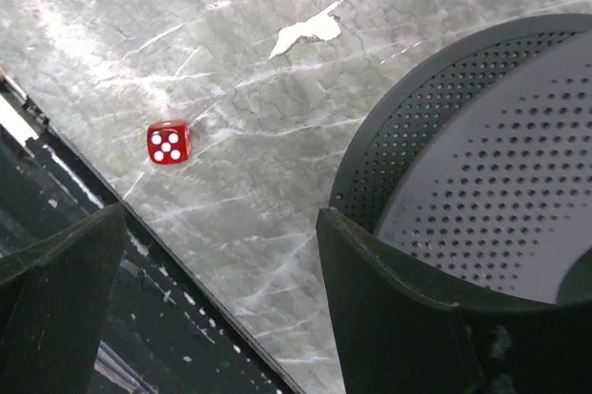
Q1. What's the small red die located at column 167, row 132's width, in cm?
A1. 1.9

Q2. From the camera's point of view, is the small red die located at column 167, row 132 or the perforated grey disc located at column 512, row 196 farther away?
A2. small red die

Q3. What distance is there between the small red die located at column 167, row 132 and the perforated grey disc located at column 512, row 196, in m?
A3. 0.134

